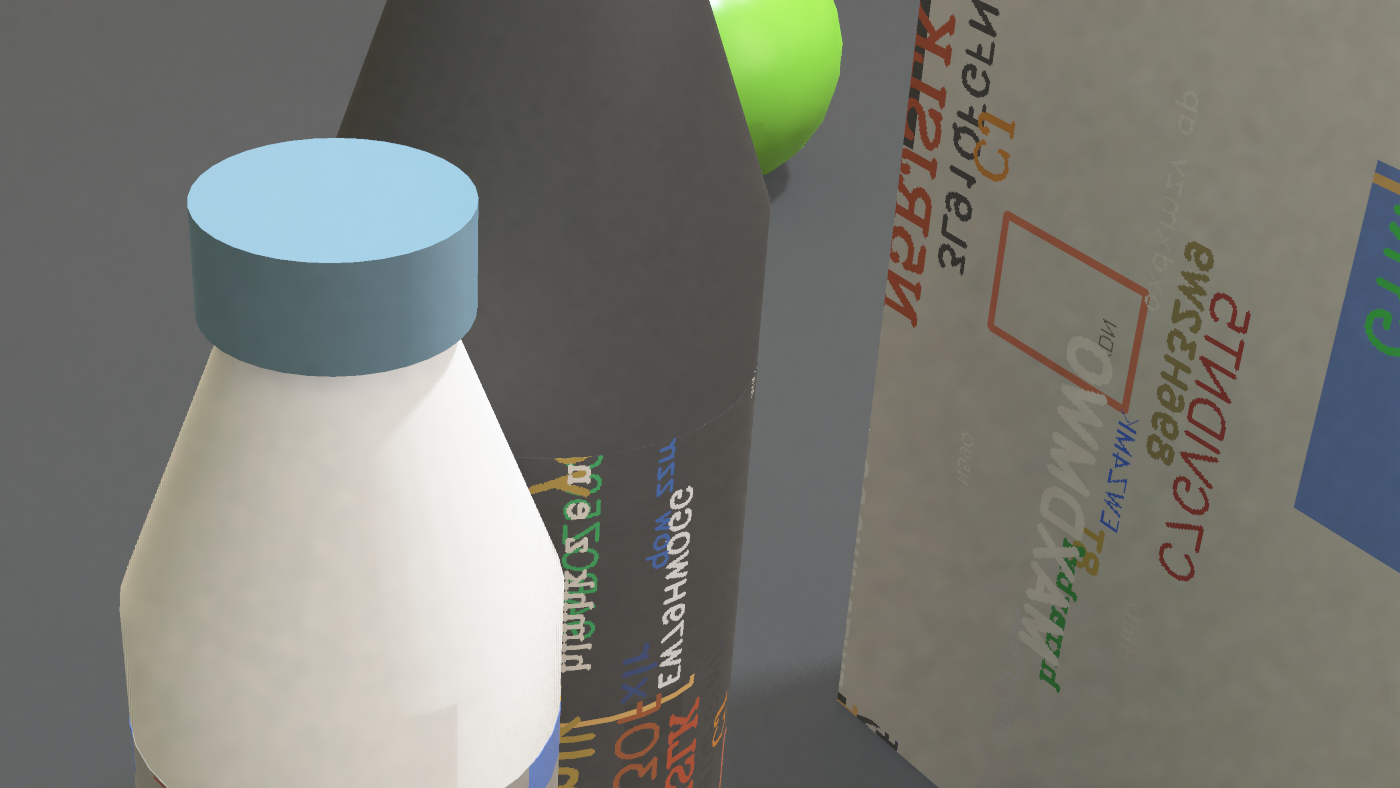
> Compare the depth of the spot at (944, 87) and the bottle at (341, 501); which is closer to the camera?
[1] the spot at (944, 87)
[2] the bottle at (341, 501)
2
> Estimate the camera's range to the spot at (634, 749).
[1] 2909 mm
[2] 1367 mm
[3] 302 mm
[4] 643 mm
3
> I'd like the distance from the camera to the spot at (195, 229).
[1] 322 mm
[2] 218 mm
2
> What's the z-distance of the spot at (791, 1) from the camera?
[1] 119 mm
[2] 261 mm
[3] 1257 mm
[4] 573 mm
4
